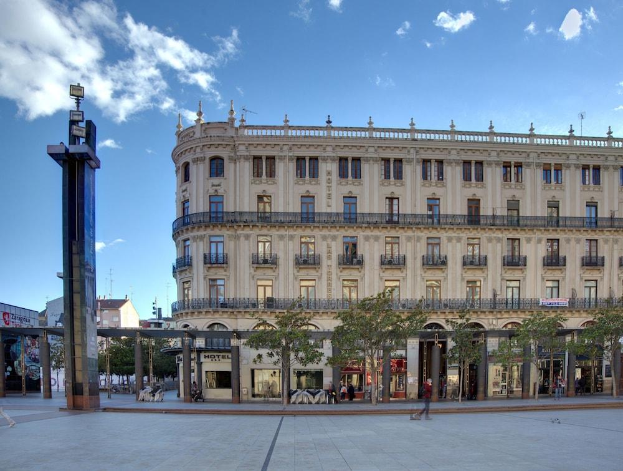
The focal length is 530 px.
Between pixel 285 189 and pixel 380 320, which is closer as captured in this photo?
pixel 380 320

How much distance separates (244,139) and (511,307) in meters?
25.9

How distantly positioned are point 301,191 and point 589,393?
28.7 metres

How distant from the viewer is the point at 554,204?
45469 millimetres

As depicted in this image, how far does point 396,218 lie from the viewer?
4372 cm

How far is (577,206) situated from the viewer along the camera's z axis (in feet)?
149

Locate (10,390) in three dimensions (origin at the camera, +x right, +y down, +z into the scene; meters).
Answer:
(-25.21, 12.93, 44.12)

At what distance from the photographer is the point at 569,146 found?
1788 inches

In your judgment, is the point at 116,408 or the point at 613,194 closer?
the point at 116,408

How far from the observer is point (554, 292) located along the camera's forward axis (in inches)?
1752

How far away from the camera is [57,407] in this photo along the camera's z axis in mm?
30422

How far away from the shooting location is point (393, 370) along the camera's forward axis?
42.8 metres

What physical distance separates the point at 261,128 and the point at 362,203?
34.0ft

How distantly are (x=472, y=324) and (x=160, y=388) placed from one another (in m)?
24.8

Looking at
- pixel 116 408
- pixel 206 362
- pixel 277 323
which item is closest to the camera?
pixel 116 408

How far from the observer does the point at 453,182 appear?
146 feet

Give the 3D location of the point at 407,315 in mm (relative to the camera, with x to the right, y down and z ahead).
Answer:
(7143, 5964, 39125)

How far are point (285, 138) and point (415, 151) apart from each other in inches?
431

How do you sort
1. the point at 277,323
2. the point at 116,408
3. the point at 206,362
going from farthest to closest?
the point at 206,362 > the point at 277,323 > the point at 116,408

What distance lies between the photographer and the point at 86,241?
98.9 feet

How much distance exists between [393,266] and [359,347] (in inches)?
384

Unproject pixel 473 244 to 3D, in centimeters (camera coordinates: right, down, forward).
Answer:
(1363, 73, 4428)
